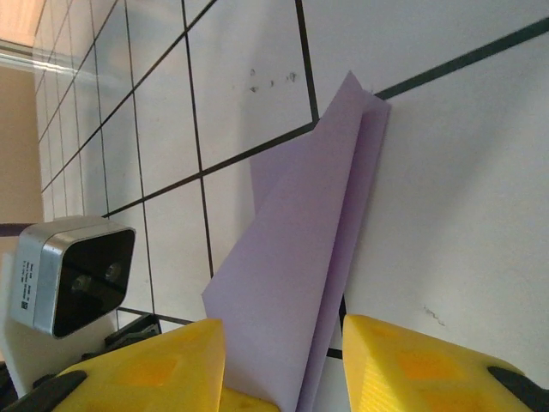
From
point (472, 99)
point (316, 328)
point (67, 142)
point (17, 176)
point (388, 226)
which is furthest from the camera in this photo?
point (17, 176)

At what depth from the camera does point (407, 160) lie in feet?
0.395

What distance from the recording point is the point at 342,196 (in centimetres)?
13.3

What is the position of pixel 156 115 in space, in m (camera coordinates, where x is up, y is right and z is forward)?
(0.075, -0.094, 0.270)

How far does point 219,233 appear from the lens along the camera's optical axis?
0.688ft

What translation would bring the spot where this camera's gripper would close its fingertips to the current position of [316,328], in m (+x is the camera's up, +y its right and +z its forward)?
(-0.017, 0.017, 0.055)

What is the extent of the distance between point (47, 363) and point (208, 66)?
0.183 meters

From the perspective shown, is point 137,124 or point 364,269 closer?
point 364,269

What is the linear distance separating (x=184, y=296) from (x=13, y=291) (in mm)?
120

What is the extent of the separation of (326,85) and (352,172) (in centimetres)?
4.0

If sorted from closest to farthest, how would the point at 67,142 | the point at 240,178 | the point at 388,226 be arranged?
the point at 388,226 → the point at 240,178 → the point at 67,142

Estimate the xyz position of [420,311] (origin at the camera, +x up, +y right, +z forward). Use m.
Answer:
(-0.036, 0.052, 0.119)

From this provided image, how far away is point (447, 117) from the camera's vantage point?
110 millimetres

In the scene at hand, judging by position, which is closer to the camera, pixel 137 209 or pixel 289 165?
pixel 289 165

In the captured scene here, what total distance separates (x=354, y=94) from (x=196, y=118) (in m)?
0.127

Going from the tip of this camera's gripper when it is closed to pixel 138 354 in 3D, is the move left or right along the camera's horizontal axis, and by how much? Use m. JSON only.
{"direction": "left", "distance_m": 0.031}

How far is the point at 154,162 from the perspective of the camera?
10.81 inches

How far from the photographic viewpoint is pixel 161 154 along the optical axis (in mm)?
265

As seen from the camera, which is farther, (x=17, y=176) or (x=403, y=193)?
(x=17, y=176)

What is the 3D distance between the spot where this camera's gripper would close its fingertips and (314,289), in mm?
50

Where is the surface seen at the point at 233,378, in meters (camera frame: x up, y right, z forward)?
(-0.076, -0.018, 0.152)

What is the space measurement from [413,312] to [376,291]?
1.5cm

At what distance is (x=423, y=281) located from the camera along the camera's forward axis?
11.7 cm

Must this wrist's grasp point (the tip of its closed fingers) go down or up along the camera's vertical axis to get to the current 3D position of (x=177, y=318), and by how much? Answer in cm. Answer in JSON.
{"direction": "down", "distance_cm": 4.8}

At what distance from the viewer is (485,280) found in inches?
4.07

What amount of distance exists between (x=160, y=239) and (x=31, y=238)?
0.140m

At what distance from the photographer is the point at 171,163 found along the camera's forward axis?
25.3 centimetres
